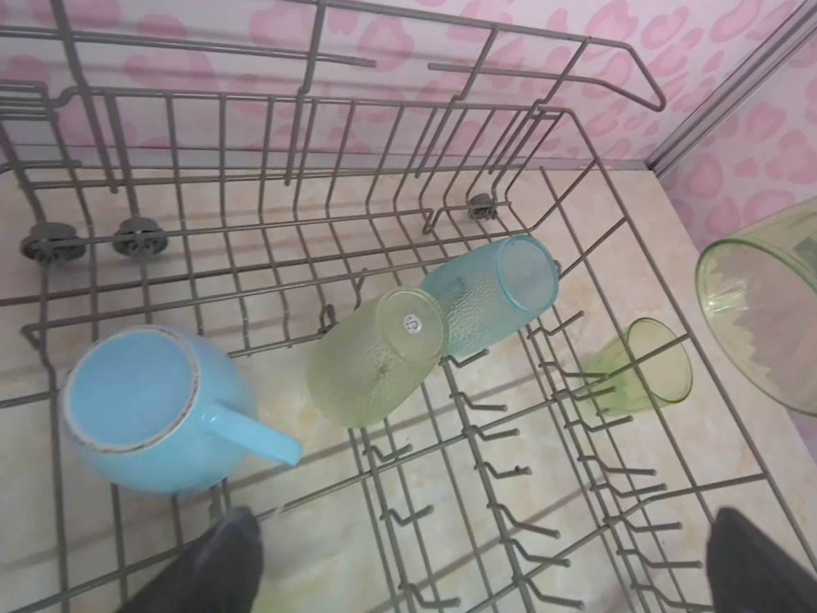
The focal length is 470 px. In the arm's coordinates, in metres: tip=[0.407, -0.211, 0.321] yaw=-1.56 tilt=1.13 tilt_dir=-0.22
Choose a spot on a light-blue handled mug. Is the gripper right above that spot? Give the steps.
Light-blue handled mug: at (158, 399)
Going straight down, the gripper lands at: (276, 597)
Offset right in the image: about -0.085 m
Offset up in the image: about 0.069 m
Image right, in the arm's axes = (cos(yaw), sin(yaw)) = (cos(-1.56), sin(-1.56)) = (0.011, -1.000)
Image up, in the arm's axes = (-sin(yaw), cos(yaw)) = (1.000, 0.011)
Move = offset right * image right + offset up * image up = -0.085 * (0.011, -1.000) + 0.069 * (1.000, 0.011) = (0.068, 0.086) m
New position = tip + move = (0.407, -0.211) + (0.068, 0.086) = (0.475, -0.125) m
Distance to move = sqrt(0.068^2 + 0.086^2) = 0.110 m
Lined up (within 0.02 m)? 0.110 >= 0.02, so no
